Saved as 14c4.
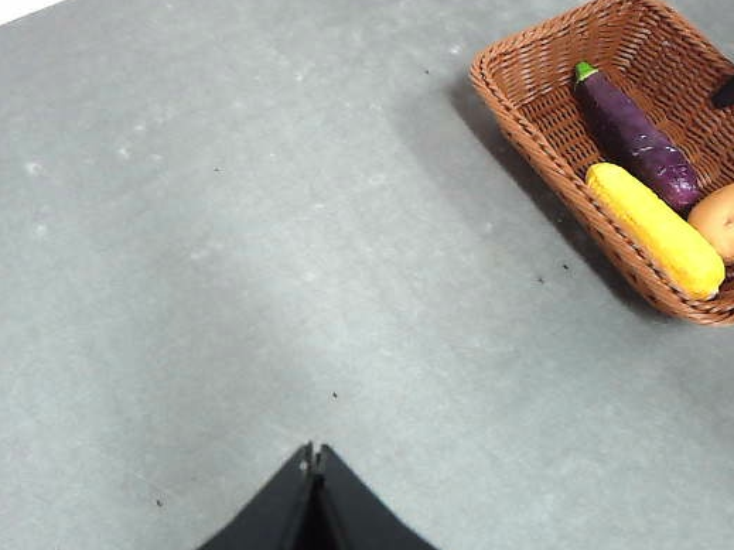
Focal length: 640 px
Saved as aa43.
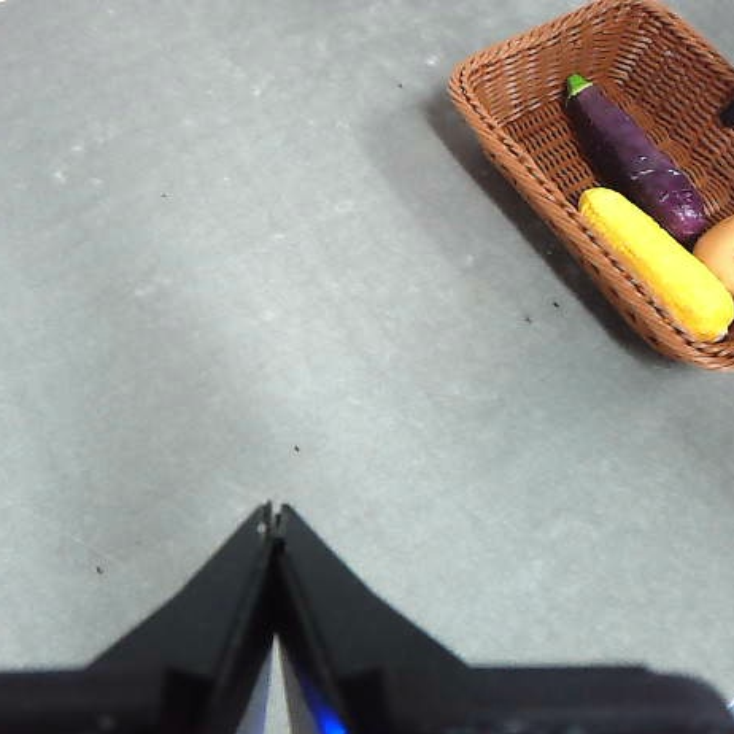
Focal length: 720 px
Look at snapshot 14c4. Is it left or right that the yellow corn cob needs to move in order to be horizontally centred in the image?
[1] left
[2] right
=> [1] left
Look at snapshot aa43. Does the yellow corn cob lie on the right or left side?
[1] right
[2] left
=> [1] right
